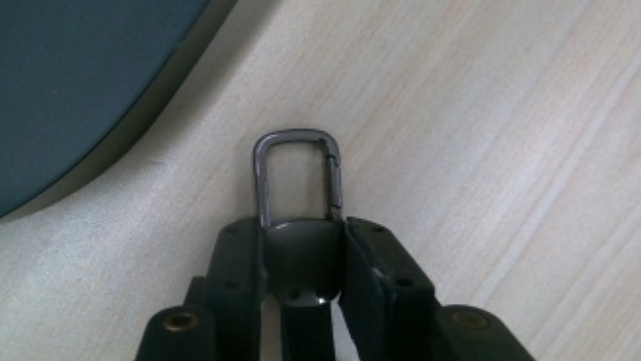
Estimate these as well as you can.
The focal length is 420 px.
A grasp on the grey metal snap clasp at pixel 297,176 requires a jaw opening of about 2cm.
The grey metal snap clasp at pixel 297,176 lies at roughly 11cm from the camera.
Lengthwise, the grey metal snap clasp at pixel 297,176 comes in at around 4cm.
